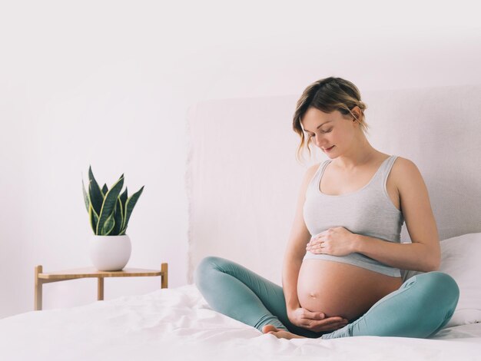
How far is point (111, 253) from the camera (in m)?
2.23
